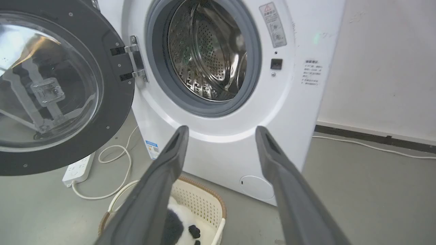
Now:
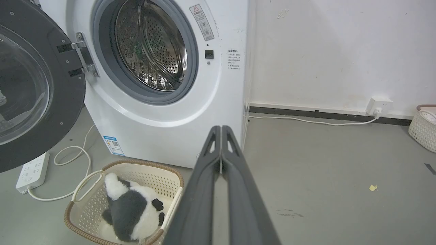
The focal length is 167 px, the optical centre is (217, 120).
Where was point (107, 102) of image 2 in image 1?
[153, 108]
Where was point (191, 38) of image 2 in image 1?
[256, 44]
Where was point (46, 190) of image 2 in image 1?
[88, 187]
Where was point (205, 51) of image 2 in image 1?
[272, 60]
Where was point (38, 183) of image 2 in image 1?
[82, 179]
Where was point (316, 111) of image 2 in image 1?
[389, 136]
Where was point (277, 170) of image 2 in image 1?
[336, 208]
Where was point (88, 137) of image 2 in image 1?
[131, 138]
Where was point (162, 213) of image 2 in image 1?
[198, 242]
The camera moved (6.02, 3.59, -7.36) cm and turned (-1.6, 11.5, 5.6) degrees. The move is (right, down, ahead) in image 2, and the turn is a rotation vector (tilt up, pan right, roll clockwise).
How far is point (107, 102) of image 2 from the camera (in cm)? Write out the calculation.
Same point in image 1: (153, 108)
Lens distortion: small
With the camera's turn undone = (153, 108) rotated by (1.6, -11.5, -5.6) degrees = (109, 111)
Shift in y = 111 - 102 = 9 px, too small to triangulate
Depth by eye ≈ 59.2 cm
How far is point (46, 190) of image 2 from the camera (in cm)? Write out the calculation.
Same point in image 1: (88, 187)
Lens distortion: too large to triangulate
Depth by eye ≈ 65.4 cm
